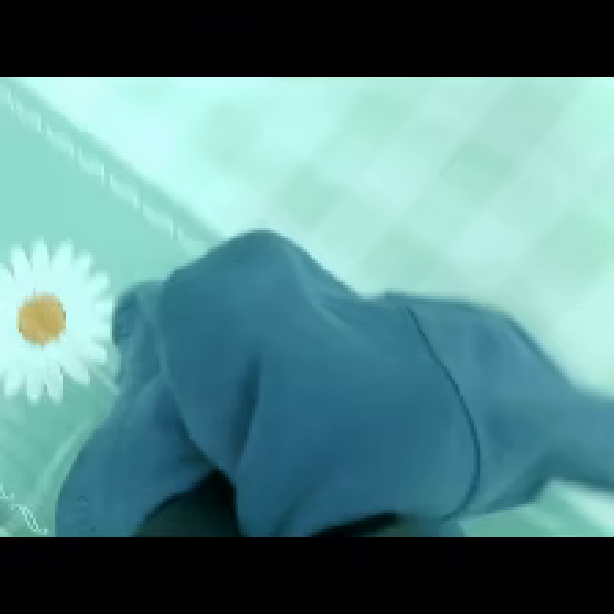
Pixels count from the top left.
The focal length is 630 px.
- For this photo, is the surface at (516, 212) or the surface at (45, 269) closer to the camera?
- the surface at (516, 212)
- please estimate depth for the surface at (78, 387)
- 44.5 centimetres
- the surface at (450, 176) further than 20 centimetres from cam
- yes
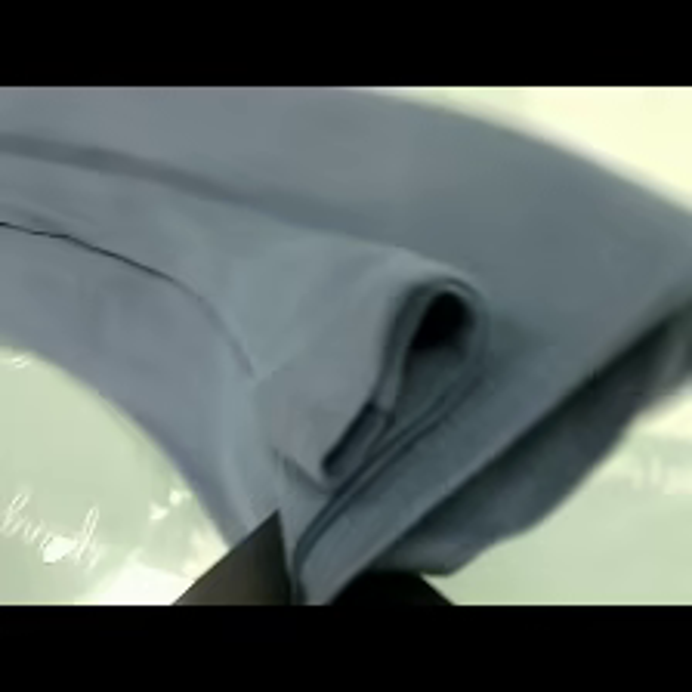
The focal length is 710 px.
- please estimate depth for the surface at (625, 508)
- 30.3 centimetres
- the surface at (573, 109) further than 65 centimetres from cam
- no
